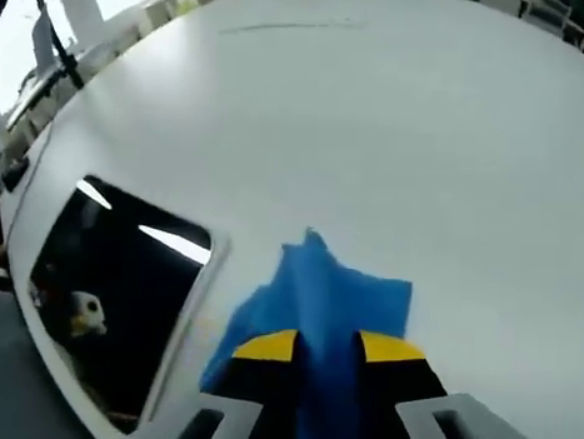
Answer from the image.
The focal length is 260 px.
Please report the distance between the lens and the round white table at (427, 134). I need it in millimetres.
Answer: 186 mm
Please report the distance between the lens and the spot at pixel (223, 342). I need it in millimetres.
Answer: 130 mm
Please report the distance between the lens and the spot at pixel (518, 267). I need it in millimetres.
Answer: 120 mm
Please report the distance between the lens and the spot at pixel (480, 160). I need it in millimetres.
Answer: 165 mm
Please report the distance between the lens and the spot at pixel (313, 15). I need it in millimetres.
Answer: 390 mm
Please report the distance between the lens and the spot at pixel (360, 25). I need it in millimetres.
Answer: 334 mm
